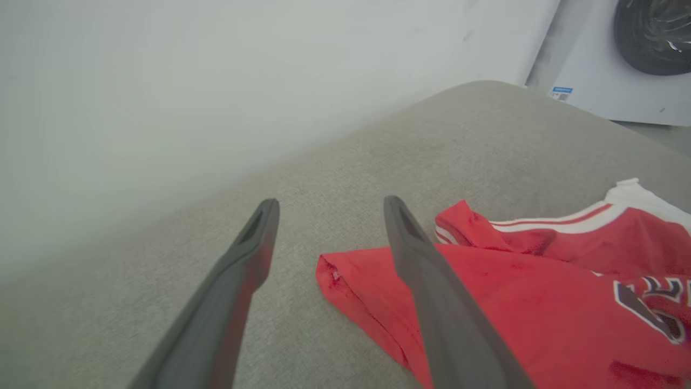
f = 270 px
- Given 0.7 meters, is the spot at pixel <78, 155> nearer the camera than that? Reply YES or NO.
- YES
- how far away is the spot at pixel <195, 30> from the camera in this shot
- 0.347 meters
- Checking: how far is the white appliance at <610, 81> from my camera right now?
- 0.974 meters
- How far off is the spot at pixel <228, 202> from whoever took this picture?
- 0.328 meters
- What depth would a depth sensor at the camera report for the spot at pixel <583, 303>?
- 0.158 meters
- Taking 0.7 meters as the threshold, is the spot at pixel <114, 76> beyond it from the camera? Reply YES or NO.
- NO
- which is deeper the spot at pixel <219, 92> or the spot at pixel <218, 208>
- the spot at pixel <219, 92>
